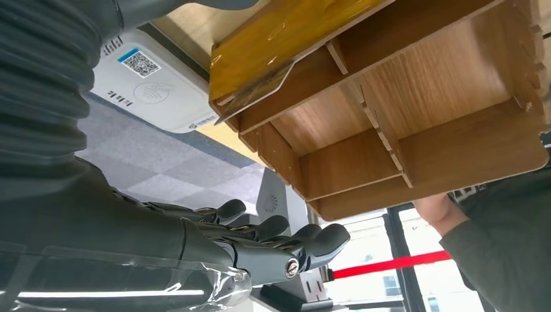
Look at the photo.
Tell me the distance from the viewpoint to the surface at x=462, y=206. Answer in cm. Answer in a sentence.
The depth is 82.2 centimeters.
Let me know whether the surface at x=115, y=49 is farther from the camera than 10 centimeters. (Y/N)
Y
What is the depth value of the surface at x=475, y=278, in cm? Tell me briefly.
Roughly 72.6 centimeters from the viewpoint.
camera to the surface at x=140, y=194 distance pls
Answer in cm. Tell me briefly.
Around 286.1 centimeters.
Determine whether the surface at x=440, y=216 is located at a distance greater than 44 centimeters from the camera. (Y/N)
Y
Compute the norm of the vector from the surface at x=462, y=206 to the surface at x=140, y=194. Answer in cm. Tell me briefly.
About 282.1 centimeters apart.
